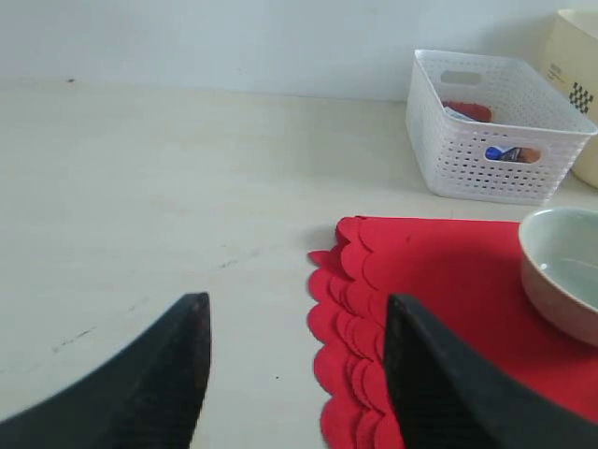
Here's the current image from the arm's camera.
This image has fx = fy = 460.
Of pixel column 99, row 105 and pixel column 67, row 240, which has the smaller depth?
[a] pixel column 67, row 240
[b] pixel column 99, row 105
Answer: a
Roughly how far is pixel column 289, row 61 from pixel column 325, row 256 in the actual scene?
[a] 35 centimetres
[b] 164 centimetres
[c] 75 centimetres
[d] 357 centimetres
Answer: a
Compute the depth of pixel column 289, row 61 in camera coordinates.
[a] 30 centimetres
[b] 64 centimetres
[c] 14 centimetres
[d] 7 centimetres
Answer: b
camera to pixel column 117, row 68 distance pls
[a] 109 centimetres
[b] 64 centimetres
Answer: b
